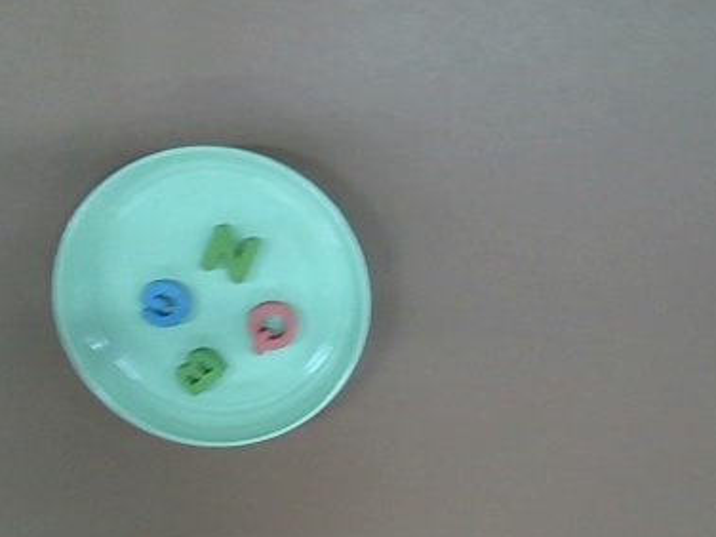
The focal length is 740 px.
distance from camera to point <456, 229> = 0.49 m.
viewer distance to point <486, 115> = 0.47 m.
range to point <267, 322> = 0.49 m.
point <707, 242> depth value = 0.49 m.
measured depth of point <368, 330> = 0.50 m.
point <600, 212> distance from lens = 0.49 m.
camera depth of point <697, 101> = 0.47 m.
